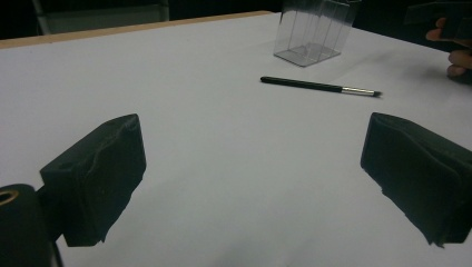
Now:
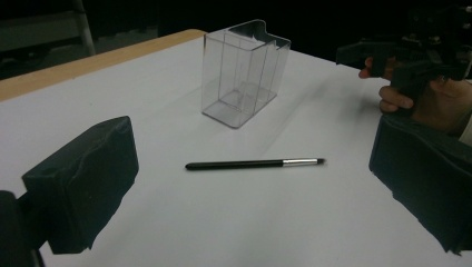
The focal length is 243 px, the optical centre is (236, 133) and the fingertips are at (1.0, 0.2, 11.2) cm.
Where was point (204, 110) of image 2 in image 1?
[276, 53]
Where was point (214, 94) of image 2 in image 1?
[285, 45]
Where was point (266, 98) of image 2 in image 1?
[330, 54]
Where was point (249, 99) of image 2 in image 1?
[314, 52]
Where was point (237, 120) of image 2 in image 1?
[305, 62]
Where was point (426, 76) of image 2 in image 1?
out of view
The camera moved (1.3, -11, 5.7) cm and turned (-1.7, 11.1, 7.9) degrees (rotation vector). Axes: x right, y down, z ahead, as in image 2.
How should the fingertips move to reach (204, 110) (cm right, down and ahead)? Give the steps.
Match in image 1: (276, 53)
Lens distortion: small
Without the rotation = (276, 53) rotated by (1.7, -11.1, -7.9) degrees = (217, 44)
Shift in y = 44 − 110 = -66 px
Pixels from centre = 44 − 133 = -89 px
Depth = (focal length × move down − pixels from centre × move ahead) ÷ shift = (243 × (-11) − (-89) × 5.7) ÷ (-66) = (-2673 − (-507.3)) ÷ (-66) = -2165.7 ÷ (-66) = 32.8 cm
Right of the camera = (x − centre x) × depth ÷ focal length = (204 − 236) × 32.8 ÷ 243 = -4.3 cm
Down from the camera = (y − centre y) × depth ÷ focal length = (110 − 133) × 32.8 ÷ 243 = -3.1 cm
From the fingertips = (right, down, depth) − fingertips = (-4.3, -3.1, 32.8) − (1.0, 0.2, 11.2) = (-5.3, -3.3, 21.6) cm
Between the fingers? no
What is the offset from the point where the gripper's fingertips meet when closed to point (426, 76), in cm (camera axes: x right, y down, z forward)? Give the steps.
Match in image 1: out of view, so can't triangulate
Estimated depth ≈ 27.1 cm
Right of the camera ≈ 21.6 cm
Down from the camera ≈ -6.5 cm
From the fingertips = (right, down, depth) − fingertips = (21.6, -6.5, 27.1) − (1.0, 0.2, 11.2) = (20.6, -6.7, 15.9) cm
Between the fingers? no
